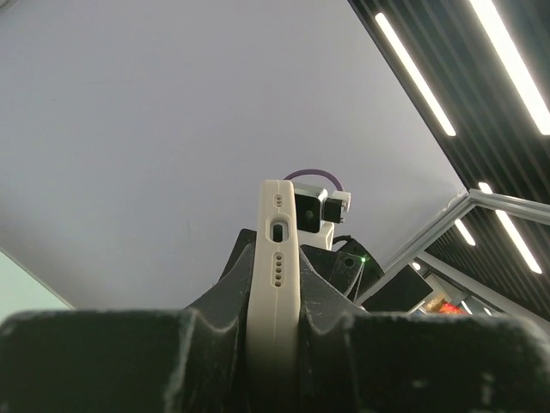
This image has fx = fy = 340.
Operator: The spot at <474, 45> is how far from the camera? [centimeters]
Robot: 219.9 centimeters
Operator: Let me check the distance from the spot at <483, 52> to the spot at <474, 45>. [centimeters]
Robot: 7.4 centimeters
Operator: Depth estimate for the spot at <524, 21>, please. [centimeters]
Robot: 183.4 centimeters
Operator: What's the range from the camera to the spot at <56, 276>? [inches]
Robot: 31.8 inches
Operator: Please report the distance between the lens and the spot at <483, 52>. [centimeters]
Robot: 217.9 centimeters
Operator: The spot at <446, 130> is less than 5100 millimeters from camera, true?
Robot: yes
